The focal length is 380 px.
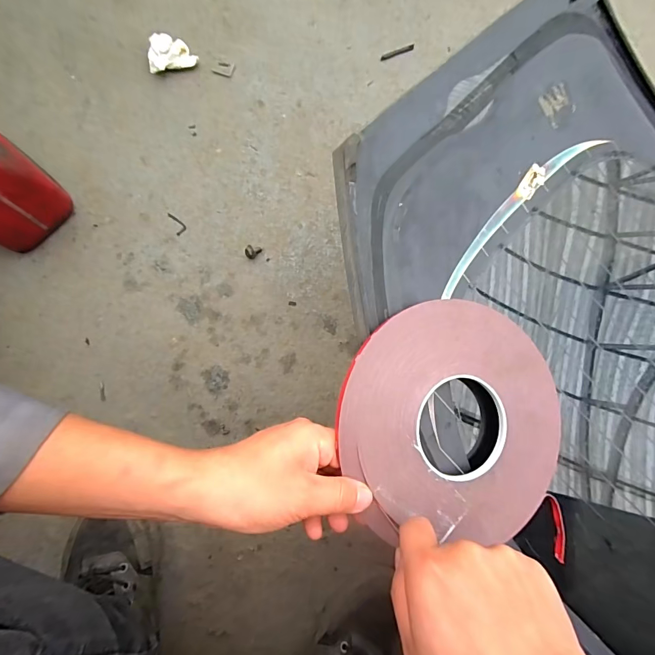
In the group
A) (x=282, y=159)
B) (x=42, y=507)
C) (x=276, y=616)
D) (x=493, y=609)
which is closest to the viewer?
(x=493, y=609)

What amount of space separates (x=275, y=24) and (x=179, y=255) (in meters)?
0.412

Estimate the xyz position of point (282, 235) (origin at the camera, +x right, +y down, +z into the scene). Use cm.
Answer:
(-6.6, -13.6, 56.1)

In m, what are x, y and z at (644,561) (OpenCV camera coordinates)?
(0.279, 0.206, 0.335)

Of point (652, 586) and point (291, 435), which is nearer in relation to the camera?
point (291, 435)

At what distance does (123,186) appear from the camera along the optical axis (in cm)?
54.4

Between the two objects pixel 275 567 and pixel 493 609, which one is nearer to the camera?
pixel 493 609

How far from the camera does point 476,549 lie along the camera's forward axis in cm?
20.9

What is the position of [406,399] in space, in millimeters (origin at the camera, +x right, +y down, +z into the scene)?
(59, 54, 282)

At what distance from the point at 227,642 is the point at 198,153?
66.9 centimetres

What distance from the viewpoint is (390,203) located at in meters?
0.297

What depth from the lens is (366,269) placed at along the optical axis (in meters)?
0.293

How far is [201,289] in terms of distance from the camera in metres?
0.542

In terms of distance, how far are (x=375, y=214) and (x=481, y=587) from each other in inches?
9.66

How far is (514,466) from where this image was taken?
0.304 meters

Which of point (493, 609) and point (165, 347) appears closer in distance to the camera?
point (493, 609)

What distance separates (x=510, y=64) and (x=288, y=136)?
1.145ft

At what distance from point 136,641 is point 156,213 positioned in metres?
0.497

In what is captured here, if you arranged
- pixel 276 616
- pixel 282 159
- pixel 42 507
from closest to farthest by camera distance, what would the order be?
pixel 42 507, pixel 276 616, pixel 282 159

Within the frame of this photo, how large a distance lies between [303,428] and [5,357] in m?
0.491

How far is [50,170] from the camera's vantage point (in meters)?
0.531

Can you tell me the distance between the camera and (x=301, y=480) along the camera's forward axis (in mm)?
235

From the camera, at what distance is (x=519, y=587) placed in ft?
0.640
